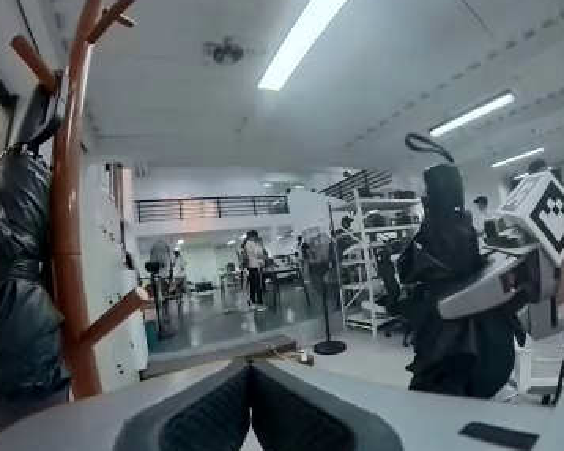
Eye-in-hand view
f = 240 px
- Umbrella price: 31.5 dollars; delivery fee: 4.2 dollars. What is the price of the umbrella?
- The umbrella's price is 31.5 dollars.
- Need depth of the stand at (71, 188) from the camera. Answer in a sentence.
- The stand at (71, 188) lies at roughly 0.19m from the camera.
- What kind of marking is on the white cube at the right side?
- A black and white square marker pattern
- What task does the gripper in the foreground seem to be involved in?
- It may be handling the black folded umbrella near the coat rack, though the exact task isn't certain.
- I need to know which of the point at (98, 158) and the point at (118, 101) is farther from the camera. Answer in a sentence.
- Between the point at (98, 158) and the point at (118, 101), the object deeper in the scene is the point at (98, 158).
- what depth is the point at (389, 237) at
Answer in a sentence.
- The range from the camera to the point at (389, 237) is 3.75m.
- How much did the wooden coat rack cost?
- I can't tell the coat rack's price from the photo.
